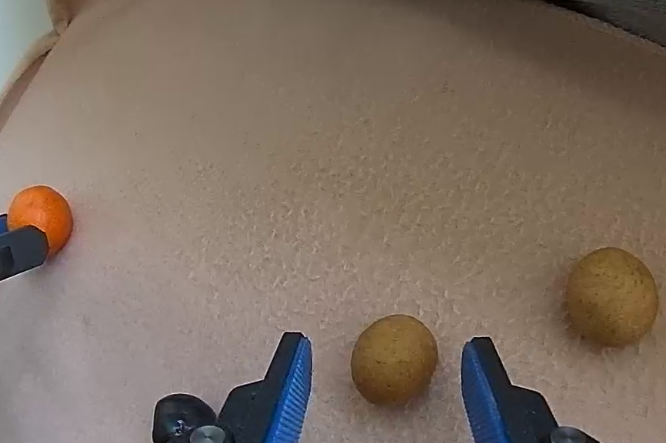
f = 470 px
A gripper closing on the small brown round fruit at pixel (393, 352) needs an opening of about 24 millimeters.
The distance between the lens and the small brown round fruit at pixel (393, 352) is 127 millimeters.
